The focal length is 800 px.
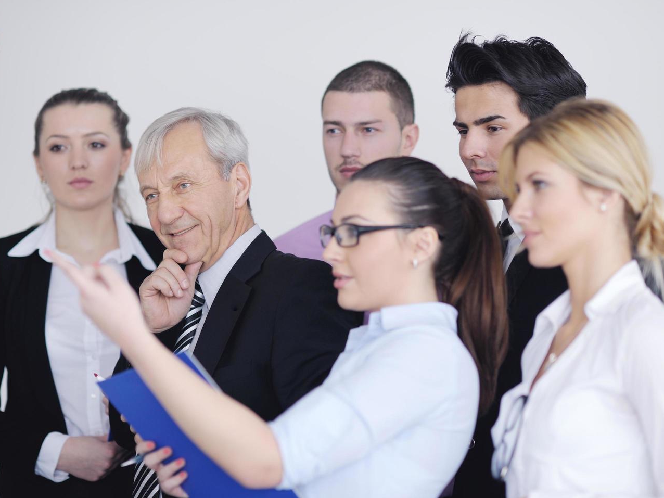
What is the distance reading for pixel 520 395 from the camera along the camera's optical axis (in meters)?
1.55

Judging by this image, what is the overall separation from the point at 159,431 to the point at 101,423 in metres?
1.58

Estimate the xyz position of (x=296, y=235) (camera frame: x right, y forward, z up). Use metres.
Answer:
(-0.17, 3.79, 0.06)

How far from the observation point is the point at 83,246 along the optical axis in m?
3.57

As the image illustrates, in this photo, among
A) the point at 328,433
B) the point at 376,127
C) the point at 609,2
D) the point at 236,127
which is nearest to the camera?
the point at 328,433

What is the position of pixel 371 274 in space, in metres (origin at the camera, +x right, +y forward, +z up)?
(0.08, 1.61, -0.05)

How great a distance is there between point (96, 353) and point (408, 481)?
1956mm

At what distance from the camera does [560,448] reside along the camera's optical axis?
1.38m

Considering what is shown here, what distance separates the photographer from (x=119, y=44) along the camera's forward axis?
419 cm

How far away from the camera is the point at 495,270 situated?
1.74 metres

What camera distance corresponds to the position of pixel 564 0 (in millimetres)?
4193

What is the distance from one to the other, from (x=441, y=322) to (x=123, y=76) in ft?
10.1

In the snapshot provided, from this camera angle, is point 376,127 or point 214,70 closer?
point 376,127

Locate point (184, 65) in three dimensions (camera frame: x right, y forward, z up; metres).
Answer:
(-0.78, 4.21, 0.97)

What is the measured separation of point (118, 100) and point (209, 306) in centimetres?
224

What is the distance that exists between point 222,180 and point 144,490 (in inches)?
35.4

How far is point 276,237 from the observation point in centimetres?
417

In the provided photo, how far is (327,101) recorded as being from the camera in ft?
11.9

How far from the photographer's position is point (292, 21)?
4.22m

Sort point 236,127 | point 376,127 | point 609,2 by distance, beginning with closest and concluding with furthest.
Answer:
1. point 236,127
2. point 376,127
3. point 609,2

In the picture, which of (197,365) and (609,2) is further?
(609,2)

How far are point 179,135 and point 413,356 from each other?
115 cm

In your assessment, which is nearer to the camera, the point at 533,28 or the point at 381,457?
the point at 381,457
